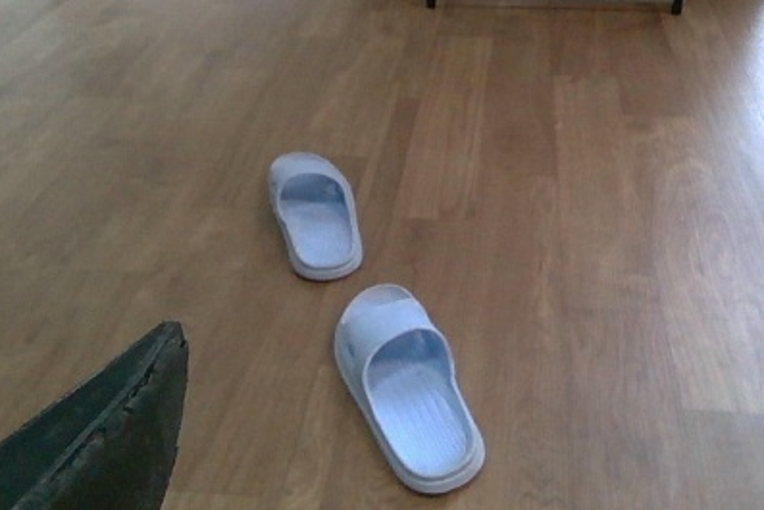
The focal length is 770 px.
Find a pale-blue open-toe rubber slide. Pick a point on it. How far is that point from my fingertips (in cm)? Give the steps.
Where the fingertips would meet: at (503, 350), depth ≈ 10.0 cm
Pale-blue open-toe rubber slide: at (393, 357), depth ≈ 76.0 cm
Forward = object depth - fingertip depth = 76.0 - 10.0 = 66.0 cm
Right of the fingertips ≈ -5.7 cm
Down from the fingertips ≈ 15.4 cm
Distance = sqrt(forward^2 + right^2 + down^2) = sqrt(66.0^2 + (-5.7)^2 + 15.4^2) = 68.0 cm
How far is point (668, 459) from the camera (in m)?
0.69
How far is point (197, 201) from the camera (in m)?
1.04
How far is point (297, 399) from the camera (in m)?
0.75
